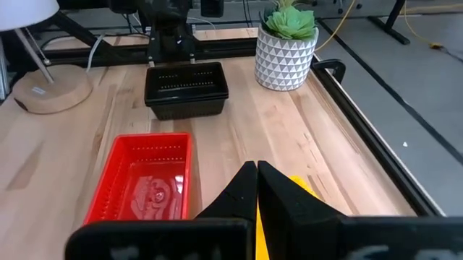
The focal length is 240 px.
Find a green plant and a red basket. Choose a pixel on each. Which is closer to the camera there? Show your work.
Green plant: at (288, 22), depth ≈ 46.3 cm
Red basket: at (142, 192), depth ≈ 35.9 cm
Depths: 35.9 < 46.3
Closer: red basket
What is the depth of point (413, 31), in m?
2.867
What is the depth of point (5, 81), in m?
0.520
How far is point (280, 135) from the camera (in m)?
0.461
